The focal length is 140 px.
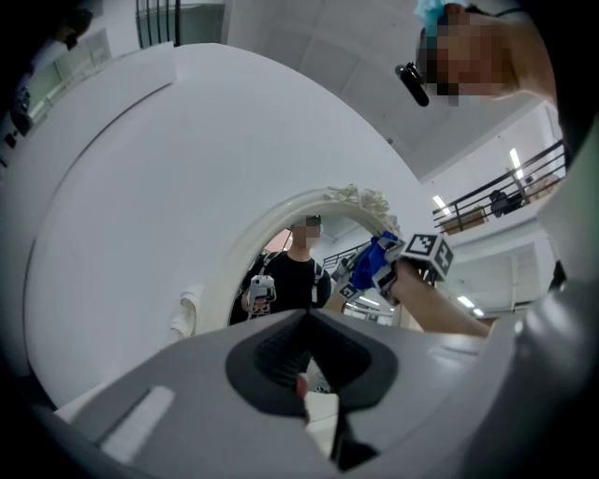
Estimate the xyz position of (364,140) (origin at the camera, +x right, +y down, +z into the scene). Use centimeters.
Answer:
(31.4, -50.0, 60.6)

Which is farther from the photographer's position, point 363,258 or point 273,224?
point 363,258

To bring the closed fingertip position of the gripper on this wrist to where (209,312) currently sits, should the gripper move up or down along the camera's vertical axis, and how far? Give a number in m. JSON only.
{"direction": "down", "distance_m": 0.073}

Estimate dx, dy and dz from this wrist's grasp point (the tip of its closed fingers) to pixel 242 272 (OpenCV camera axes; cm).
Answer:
(-11.7, 0.9, 13.1)

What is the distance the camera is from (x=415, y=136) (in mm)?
2603

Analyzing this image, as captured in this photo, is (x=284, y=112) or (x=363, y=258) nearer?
(x=363, y=258)

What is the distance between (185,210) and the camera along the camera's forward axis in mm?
251

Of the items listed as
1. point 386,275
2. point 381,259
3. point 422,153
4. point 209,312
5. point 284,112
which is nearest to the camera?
point 209,312

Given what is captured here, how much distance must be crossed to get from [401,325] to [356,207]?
37.9 centimetres

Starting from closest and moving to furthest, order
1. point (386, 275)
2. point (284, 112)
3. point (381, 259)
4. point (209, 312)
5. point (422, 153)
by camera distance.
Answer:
point (209, 312)
point (386, 275)
point (381, 259)
point (284, 112)
point (422, 153)

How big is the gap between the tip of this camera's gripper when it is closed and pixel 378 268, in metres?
0.270

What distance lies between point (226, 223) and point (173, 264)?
135 mm

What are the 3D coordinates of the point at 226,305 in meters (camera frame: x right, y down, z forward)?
(-0.138, 0.122, 0.224)

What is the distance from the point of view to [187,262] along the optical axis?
0.226 meters

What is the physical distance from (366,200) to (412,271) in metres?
0.224

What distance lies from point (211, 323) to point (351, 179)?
21.43 inches

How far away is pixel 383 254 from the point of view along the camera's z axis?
12.84 inches

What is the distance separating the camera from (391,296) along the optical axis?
0.245 m

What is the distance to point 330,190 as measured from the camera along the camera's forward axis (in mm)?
345

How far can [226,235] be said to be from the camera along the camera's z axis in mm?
264

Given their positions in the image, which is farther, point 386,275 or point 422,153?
point 422,153

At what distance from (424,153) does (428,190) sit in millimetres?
1170

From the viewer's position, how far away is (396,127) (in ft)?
8.915

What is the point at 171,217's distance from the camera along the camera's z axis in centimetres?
23.7

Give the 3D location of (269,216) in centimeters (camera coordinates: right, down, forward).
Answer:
(-6.8, -4.4, 27.8)

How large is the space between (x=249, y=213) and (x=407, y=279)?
343mm

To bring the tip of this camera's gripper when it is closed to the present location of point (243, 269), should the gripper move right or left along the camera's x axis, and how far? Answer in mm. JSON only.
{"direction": "left", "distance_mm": 115}
